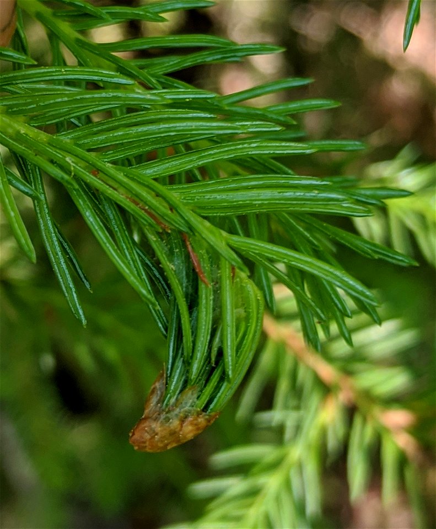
Q1. gripper aperture needed for the brown branch, in mm? Roughly is fine. Just the number.
A1. 3

Q2. what depth is the brown branch at
In mm, please. Roughly is fine. Just the number.
A2. 93

